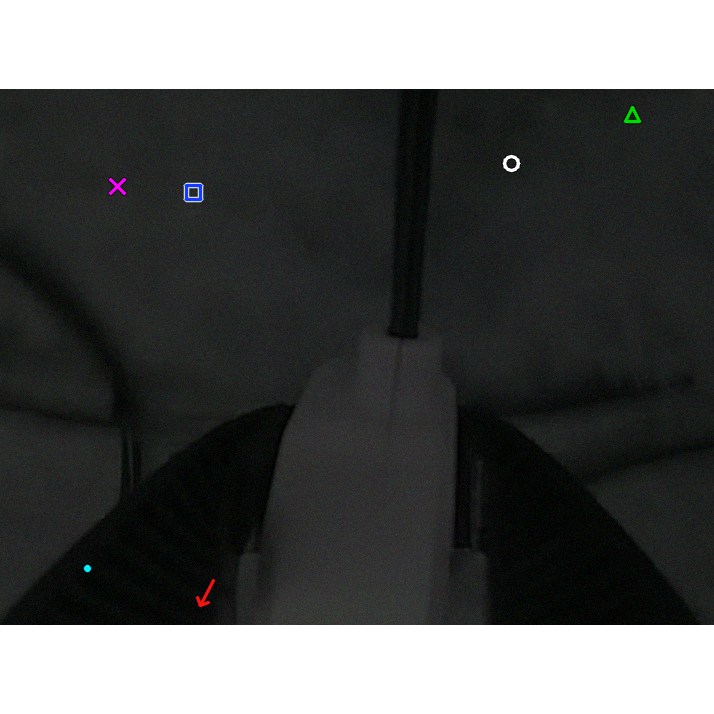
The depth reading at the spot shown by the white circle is 15 cm.
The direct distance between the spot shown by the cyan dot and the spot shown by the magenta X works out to 8 cm.
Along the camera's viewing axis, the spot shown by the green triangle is 15 cm out.
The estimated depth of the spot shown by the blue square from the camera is 16 cm.
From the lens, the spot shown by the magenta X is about 16 cm away.
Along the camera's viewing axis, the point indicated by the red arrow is 9 cm out.
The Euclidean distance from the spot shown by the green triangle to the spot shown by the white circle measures 2 cm.
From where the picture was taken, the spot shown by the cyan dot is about 10 cm away.
